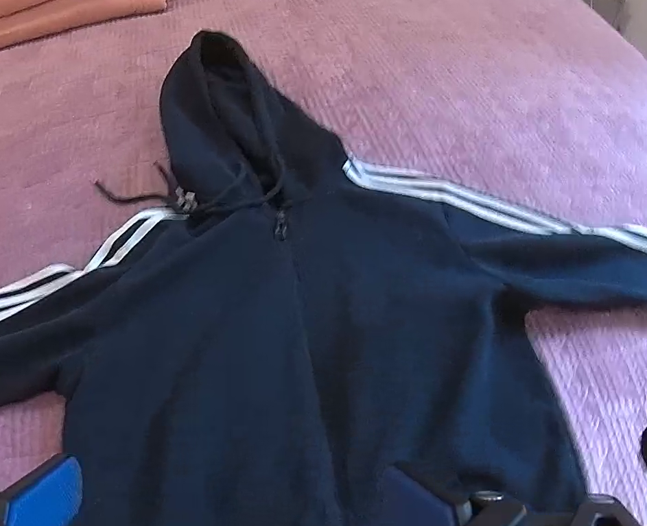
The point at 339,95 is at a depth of 77.7 centimeters.
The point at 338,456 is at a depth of 42.2 centimeters.
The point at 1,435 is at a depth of 41.6 centimeters.
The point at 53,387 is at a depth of 45.0 centimeters.
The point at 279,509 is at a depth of 39.1 centimeters.
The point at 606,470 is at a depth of 43.6 centimeters.
